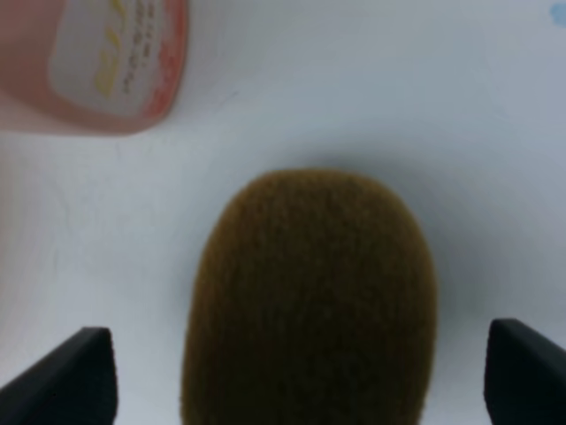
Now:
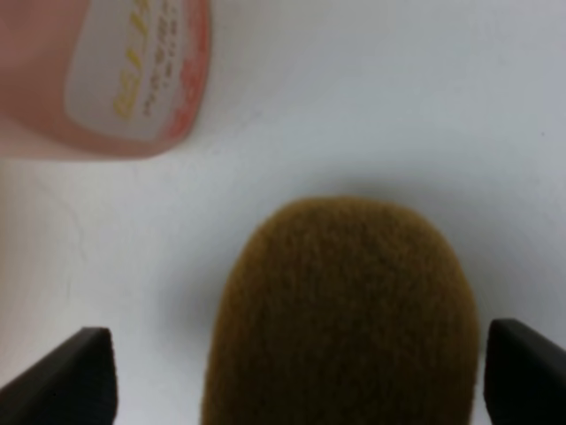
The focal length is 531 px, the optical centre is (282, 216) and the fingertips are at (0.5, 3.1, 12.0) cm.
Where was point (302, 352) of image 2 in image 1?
[272, 306]
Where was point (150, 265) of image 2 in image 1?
[134, 241]
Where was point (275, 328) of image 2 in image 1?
[248, 288]
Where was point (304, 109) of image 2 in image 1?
[278, 89]
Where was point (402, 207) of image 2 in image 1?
[368, 178]
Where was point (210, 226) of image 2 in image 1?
[190, 201]
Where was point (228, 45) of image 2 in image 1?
[206, 29]
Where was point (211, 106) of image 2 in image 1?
[190, 87]
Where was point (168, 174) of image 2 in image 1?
[149, 152]
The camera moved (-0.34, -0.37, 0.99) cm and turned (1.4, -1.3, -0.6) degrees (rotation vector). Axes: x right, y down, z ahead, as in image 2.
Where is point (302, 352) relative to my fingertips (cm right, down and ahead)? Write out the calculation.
Match in image 1: (272, 306)
Lens distortion: small
Without the rotation = (272, 306) rotated by (-1.4, 1.3, 0.6) degrees = (283, 319)
Shift in y = 319 − 352 = -33 px
Pixels from centre = 319 − 216 = 103 px
Depth = (focal length × move down − pixels from centre × move ahead) ÷ shift = (531 × (-0.37) − 103 × 0.99) ÷ (-33) = (-196.47 − 101.97) ÷ (-33) = -298.44 ÷ (-33) = 9.0 cm
Right of the camera = (x − centre x) × depth ÷ focal length = (302 − 282) × 9.0 ÷ 531 = 0.3 cm
Down from the camera = (y − centre y) × depth ÷ focal length = (352 − 216) × 9.0 ÷ 531 = 2.3 cm
Offset = (right, down, depth) − fingertips = (0.3, 2.3, 9.0) − (0.5, 3.1, 12.0) = (-0.2, -0.8, -3.0) cm
Would the fingertips close on that exact spot? no
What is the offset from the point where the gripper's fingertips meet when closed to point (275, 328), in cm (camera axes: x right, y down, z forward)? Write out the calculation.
Match in image 1: (248, 288)
Lens distortion: small
Without the rotation = (248, 288) rotated by (-1.4, 1.3, 0.6) degrees = (259, 301)
Shift in y = 301 − 328 = -27 px
Pixels from centre = 301 − 216 = 85 px
Depth = (focal length × move down − pixels from centre × move ahead) ÷ shift = (531 × (-0.37) − 85 × 0.99) ÷ (-27) = (-196.47 − 84.15) ÷ (-27) = -280.62 ÷ (-27) = 10.4 cm
Right of the camera = (x − centre x) × depth ÷ focal length = (275 − 282) × 10.4 ÷ 531 = -0.1 cm
Down from the camera = (y − centre y) × depth ÷ focal length = (328 − 216) × 10.4 ÷ 531 = 2.2 cm
Offset = (right, down, depth) − fingertips = (-0.1, 2.2, 10.4) − (0.5, 3.1, 12.0) = (-0.6, -0.9, -1.6) cm
Would the fingertips close on that exact spot? maybe
